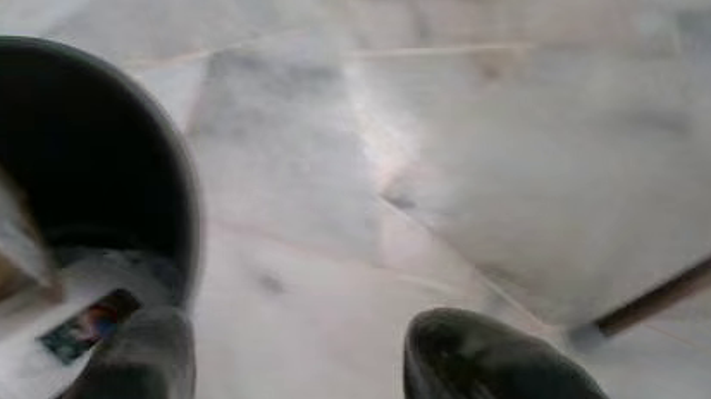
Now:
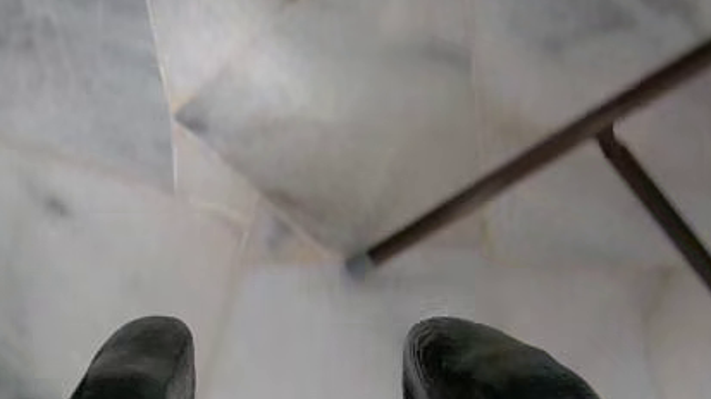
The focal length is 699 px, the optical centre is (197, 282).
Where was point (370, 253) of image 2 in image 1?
[600, 325]
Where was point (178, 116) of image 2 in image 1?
[384, 193]
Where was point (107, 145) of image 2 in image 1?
[316, 224]
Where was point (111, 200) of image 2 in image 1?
[321, 276]
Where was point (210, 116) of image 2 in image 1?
[417, 192]
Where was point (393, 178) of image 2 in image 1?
[614, 248]
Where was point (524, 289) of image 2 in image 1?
out of view
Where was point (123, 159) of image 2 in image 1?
[331, 236]
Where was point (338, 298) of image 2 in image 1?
hidden
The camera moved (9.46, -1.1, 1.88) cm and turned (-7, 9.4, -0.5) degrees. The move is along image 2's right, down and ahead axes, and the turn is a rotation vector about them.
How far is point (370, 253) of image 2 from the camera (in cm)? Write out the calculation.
In image 1: (600, 325)
Lens distortion: small
Without the rotation = (600, 325) rotated by (7, -9.4, 0.5) degrees = (459, 242)
Parallax in x = 459 - 370 = 89 px
Pixels from centre = 459 - 197 = 262 px
Depth = (focal length * move right - pixels from centre * move ahead) / parallax = (699 * 9.46 - 262 * 1.88) / 89 = (6612.54 - 492.56) / 89 = 6119.98 / 89 = 68.8 cm
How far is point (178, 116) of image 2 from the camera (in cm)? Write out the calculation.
In image 1: (384, 193)
Lens distortion: small
Without the rotation = (384, 193) rotated by (7, -9.4, 0.5) degrees = (269, 109)
Parallax in x = 269 - 178 = 91 px
Pixels from centre = 269 - 197 = 72 px
Depth = (focal length * move right - pixels from centre * move ahead) / parallax = (699 * 9.46 - 72 * 1.88) / 91 = (6612.54 - 135.36) / 91 = 6477.18 / 91 = 71.2 cm
